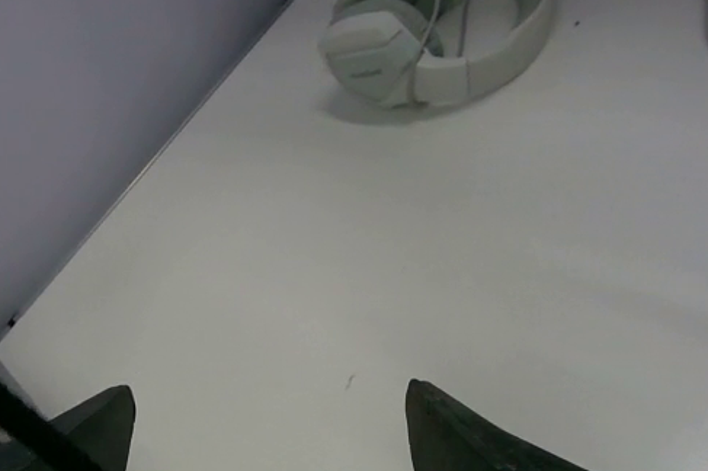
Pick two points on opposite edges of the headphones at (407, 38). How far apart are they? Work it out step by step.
True size ~ 19.8 cm
Edges: (322, 38), (547, 38)
Size in the image = 547 - 322 = 225 px
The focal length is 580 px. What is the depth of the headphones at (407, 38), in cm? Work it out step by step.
Distance = focal length * true size / size in the image = 580 * 19.8 / 225 = 51.0 cm
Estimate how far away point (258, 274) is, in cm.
52.7
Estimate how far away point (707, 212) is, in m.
0.36
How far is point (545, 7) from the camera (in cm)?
48.0
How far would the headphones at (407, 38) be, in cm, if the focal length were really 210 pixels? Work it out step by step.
Distance = focal length * true size / size in the image = 210 * 19.8 / 225 = 18.5 cm
